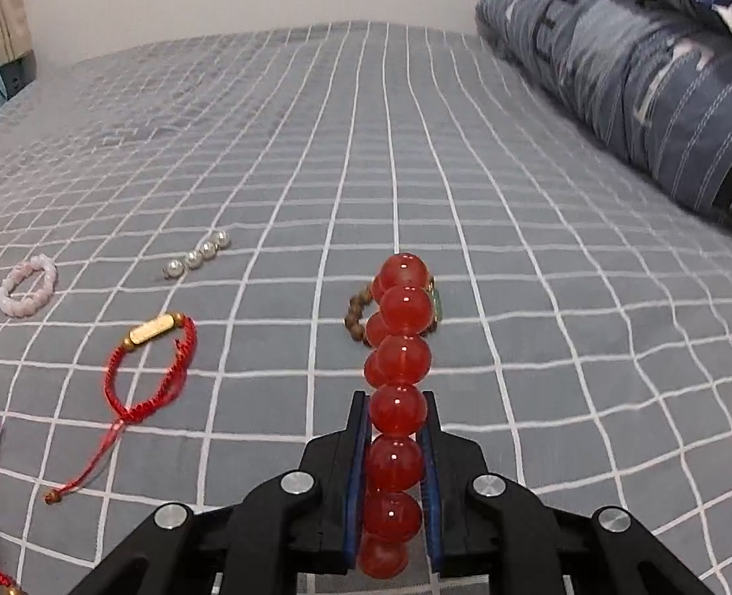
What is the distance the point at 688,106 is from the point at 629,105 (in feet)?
0.375

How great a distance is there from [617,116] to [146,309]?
0.602m

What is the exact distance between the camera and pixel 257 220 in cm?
32.1

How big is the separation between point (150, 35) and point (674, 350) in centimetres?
133.6

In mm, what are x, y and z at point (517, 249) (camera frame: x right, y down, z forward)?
(112, -36, 290)

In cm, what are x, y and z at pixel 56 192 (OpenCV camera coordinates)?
(-38.9, -13.1, 38.9)

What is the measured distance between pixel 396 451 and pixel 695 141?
1.566 ft

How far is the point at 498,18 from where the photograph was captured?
2.473ft

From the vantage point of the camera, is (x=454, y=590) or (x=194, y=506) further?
(x=194, y=506)

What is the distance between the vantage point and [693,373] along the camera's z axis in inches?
7.67

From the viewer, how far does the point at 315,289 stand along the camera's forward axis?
25.5cm

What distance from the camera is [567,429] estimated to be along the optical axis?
180mm

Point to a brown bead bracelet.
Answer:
[357,321]

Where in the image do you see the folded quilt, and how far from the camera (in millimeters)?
(685, 72), 309 millimeters

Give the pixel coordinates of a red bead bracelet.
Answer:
(398,404)

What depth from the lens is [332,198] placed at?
0.352 m

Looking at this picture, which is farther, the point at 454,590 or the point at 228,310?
the point at 228,310

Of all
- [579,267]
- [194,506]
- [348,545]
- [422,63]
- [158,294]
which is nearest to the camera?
[348,545]

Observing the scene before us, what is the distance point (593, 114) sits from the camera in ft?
1.697

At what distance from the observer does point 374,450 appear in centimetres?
9.4
